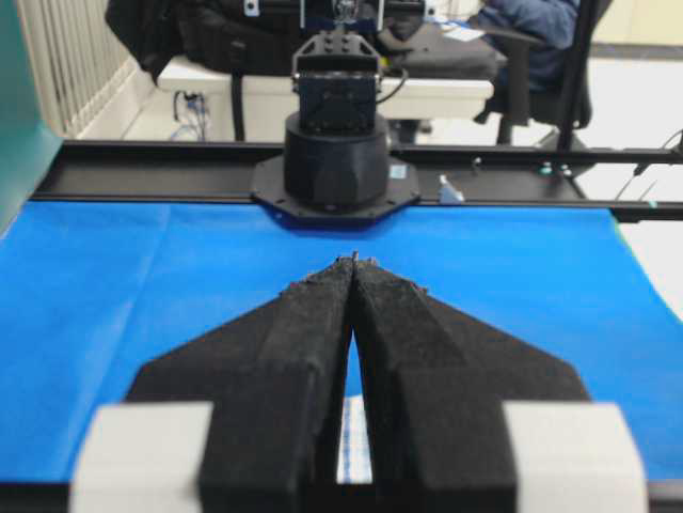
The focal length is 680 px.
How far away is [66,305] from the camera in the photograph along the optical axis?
64.5 cm

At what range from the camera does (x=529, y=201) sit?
33.60 inches

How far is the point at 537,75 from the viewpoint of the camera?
5.947ft

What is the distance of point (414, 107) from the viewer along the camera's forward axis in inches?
58.57

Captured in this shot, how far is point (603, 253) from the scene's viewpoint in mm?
744

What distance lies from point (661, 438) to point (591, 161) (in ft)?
1.757

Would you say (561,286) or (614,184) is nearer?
(561,286)

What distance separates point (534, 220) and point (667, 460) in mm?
372

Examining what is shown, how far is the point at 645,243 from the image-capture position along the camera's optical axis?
83.0 cm

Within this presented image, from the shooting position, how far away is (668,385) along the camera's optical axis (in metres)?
0.561

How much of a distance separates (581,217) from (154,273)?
502 millimetres

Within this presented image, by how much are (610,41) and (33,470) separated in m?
4.778

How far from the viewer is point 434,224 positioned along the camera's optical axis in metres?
0.798

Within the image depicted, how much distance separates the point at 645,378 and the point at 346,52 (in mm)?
415

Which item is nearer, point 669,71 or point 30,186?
point 30,186

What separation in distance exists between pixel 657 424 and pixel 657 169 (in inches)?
21.32

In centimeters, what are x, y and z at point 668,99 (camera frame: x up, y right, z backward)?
(83.8, 186.1, -371.2)

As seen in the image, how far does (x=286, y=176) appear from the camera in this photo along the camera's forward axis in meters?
0.804

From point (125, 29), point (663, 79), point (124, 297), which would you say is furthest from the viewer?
point (663, 79)

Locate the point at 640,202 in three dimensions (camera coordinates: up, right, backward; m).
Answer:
(0.062, 0.387, -0.844)

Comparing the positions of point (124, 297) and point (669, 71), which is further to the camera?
point (669, 71)

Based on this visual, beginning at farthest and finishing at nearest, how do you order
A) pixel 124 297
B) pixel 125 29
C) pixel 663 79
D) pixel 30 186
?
1. pixel 663 79
2. pixel 125 29
3. pixel 30 186
4. pixel 124 297

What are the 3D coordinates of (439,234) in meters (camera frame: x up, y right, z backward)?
(0.020, 0.125, -0.780)
